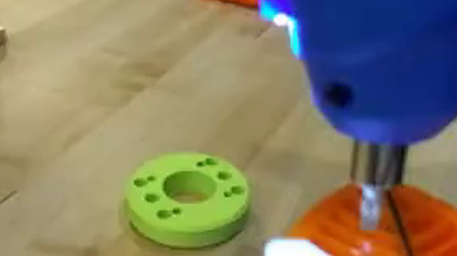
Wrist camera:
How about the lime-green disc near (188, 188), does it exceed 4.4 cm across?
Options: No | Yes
Yes
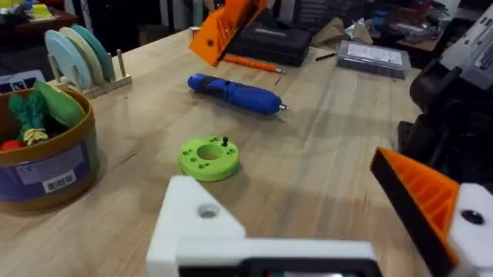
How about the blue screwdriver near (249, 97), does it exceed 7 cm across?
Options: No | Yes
No
